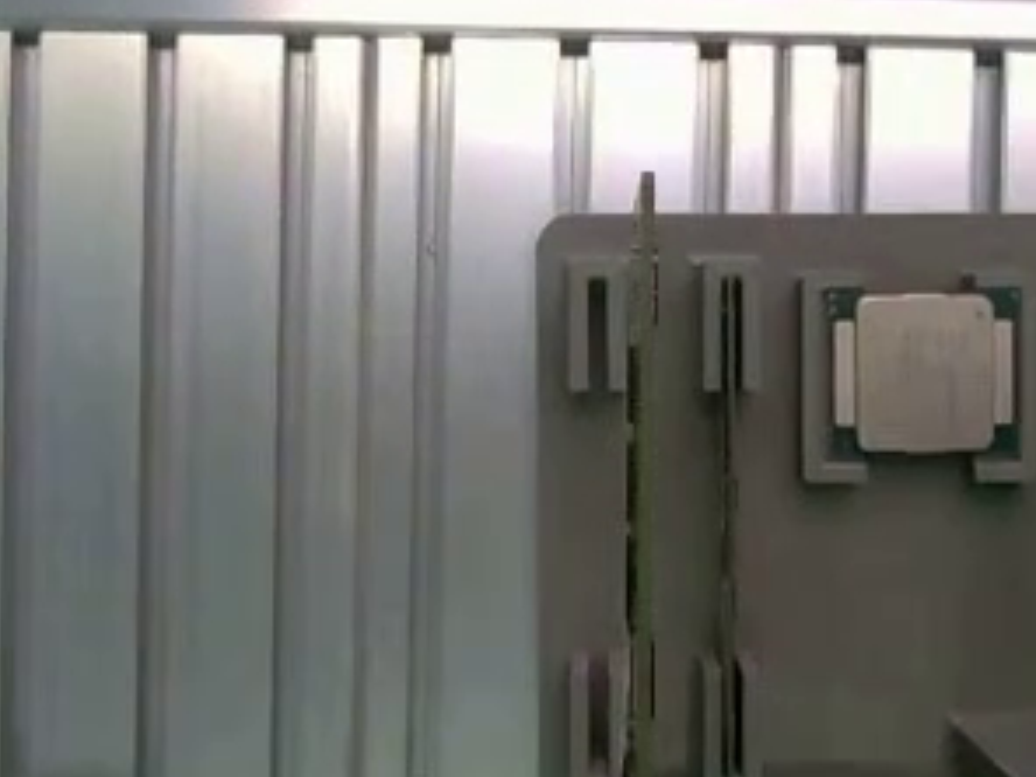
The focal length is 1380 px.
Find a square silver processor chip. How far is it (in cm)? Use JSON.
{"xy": [929, 341], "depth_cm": 37.7}
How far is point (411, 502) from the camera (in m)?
0.397
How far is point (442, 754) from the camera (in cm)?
39.8
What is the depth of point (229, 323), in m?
0.397
